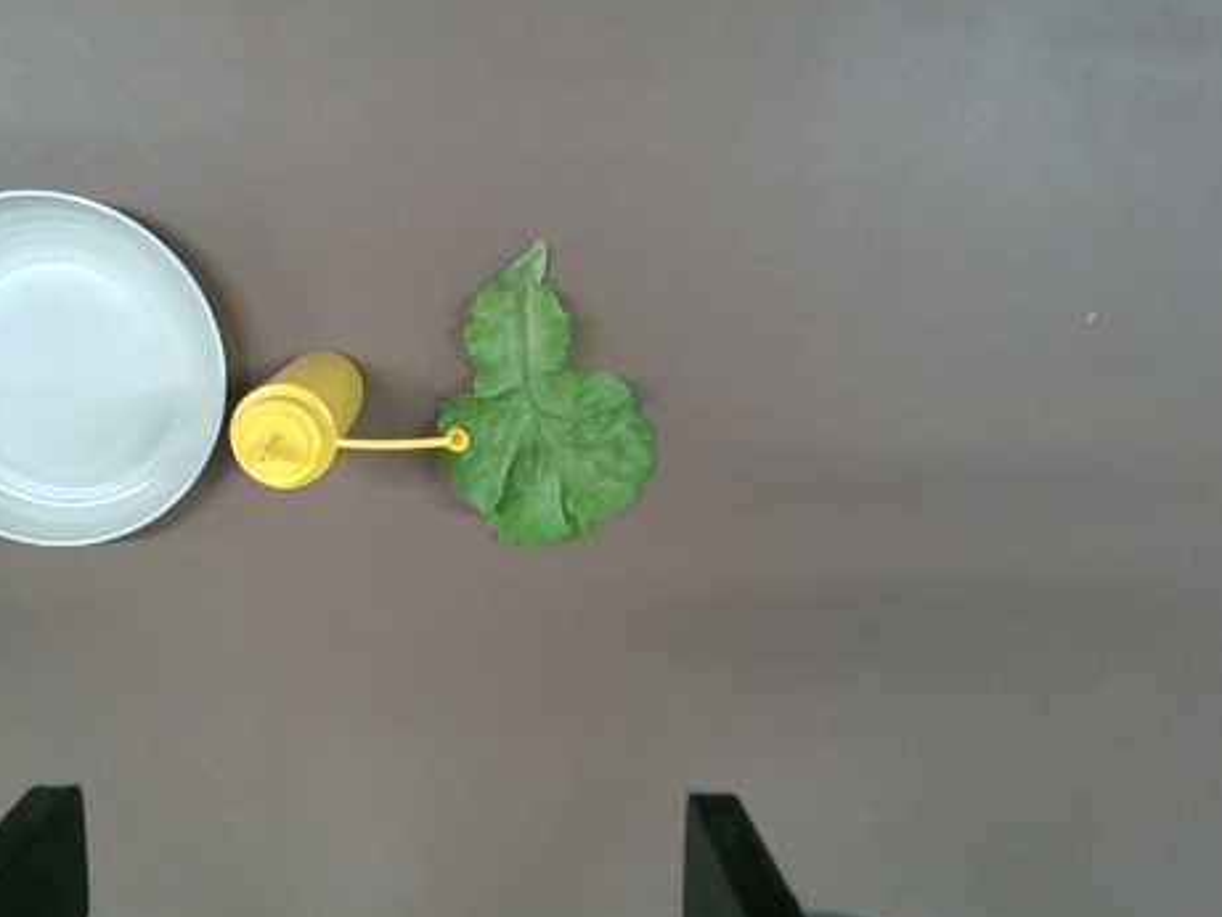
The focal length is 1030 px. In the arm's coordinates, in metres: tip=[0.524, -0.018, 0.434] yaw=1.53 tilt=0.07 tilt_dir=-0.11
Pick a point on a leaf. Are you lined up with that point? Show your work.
Leaf: pixel (557, 454)
Going straight down, the gripper lands at: (435, 450)
Gap right in the image ≈ 0.067 m
Gap up in the image ≈ -0.028 m
Image right, in the arm's axes = (cos(yaw), sin(yaw)) = (cos(1.53), sin(1.53)) = (0.041, 0.999)
Image up, in the arm's axes = (-sin(yaw), cos(yaw)) = (-0.999, 0.041)
Move = gap right · image right + gap up · image up = 0.067 · (0.041, 0.999) + (-0.028) · (-0.999, 0.041) = (0.031, 0.066) m
Goal = tip + move = (0.524, -0.018) + (0.031, 0.066) = (0.555, 0.048) m
Distance to move = √(0.031² + 0.066²) = 0.073 m
Lined up (within 0.02 m)? 0.073 ≥ 0.02, so no
